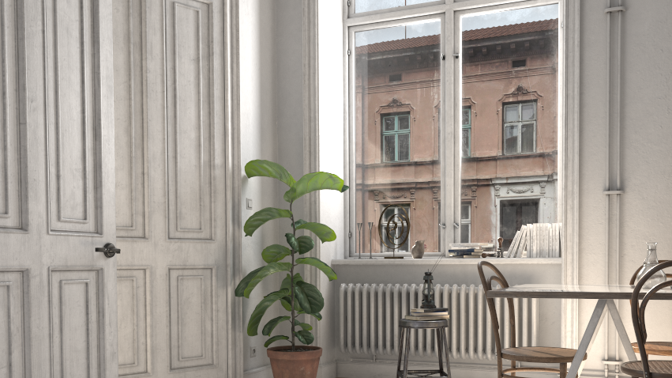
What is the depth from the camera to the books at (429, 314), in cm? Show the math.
Opposite edges: (410, 314), (448, 315)
Actual size across the view ≈ 26.1 cm
Size in the image = √((448 − 410)² + (315 − 314)²) = 38 px
Focal length ≈ 700 px
Distance from the camera = focal length × actual size ÷ size in the image = 700 × 26.1 ÷ 38 = 480.8 cm
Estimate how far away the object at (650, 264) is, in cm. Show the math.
Opposite edges: (649, 242), (649, 289)
Actual size across the view ≈ 22.3 cm
Size in the image = 289 − 242 = 47 px
Distance from the camera = focal length × actual size ÷ size in the image = 700 × 22.3 ÷ 47 = 332.1 cm
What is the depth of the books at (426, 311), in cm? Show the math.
Opposite edges: (410, 311), (448, 310)
Actual size across the view ≈ 25.9 cm
Size in the image = √((448 − 410)² + (311 − 310)²) = 38 px
Distance from the camera = focal length × actual size ÷ size in the image = 700 × 25.9 ÷ 38 = 477.1 cm
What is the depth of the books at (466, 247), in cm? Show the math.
Opposite edges: (454, 247), (480, 247)
Actual size across the view ≈ 19.2 cm
Size in the image = 480 − 454 = 26 px
Distance from the camera = focal length × actual size ÷ size in the image = 700 × 19.2 ÷ 26 = 516.9 cm
